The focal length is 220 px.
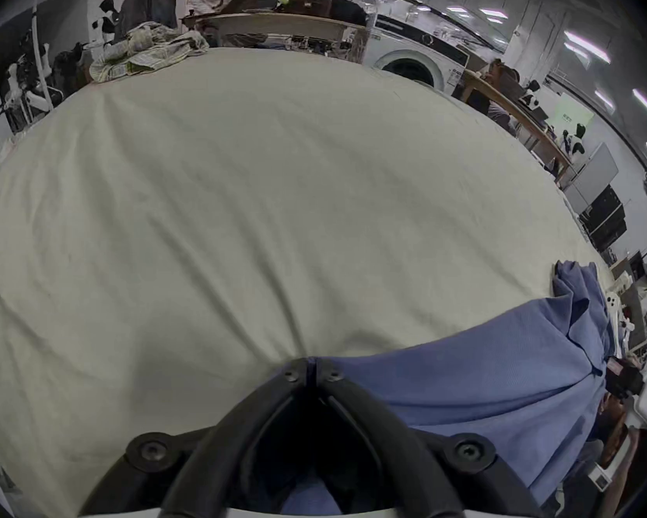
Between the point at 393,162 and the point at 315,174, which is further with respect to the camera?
the point at 393,162

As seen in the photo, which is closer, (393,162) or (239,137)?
(239,137)

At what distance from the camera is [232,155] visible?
0.493ft

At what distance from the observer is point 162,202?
0.115 meters

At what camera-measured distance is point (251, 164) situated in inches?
5.84

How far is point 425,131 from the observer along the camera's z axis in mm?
276

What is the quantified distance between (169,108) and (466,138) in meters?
0.494

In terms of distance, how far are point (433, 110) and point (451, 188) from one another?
0.329 m

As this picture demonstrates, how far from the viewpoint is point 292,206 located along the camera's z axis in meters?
0.136

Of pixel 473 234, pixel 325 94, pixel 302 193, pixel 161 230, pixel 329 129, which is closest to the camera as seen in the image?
pixel 161 230

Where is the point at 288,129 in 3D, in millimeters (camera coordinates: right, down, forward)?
(-32, -123, 186)

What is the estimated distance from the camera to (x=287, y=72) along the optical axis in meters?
0.314

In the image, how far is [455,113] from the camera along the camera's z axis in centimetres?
45.2

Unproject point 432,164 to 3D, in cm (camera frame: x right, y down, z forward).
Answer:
(12.3, -10.6, 21.8)

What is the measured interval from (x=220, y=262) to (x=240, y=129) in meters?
0.138

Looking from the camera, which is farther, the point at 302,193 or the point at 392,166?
the point at 392,166

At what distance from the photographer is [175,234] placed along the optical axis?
0.108 metres

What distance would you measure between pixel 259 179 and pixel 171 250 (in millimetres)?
75

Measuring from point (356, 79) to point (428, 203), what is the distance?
0.391 m

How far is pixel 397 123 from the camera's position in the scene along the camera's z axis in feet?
0.855

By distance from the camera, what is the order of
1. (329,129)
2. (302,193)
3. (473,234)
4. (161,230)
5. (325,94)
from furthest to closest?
(325,94) → (329,129) → (473,234) → (302,193) → (161,230)

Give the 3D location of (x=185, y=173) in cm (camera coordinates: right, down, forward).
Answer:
(-9.8, -6.3, 13.2)

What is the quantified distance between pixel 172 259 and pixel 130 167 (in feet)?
0.359
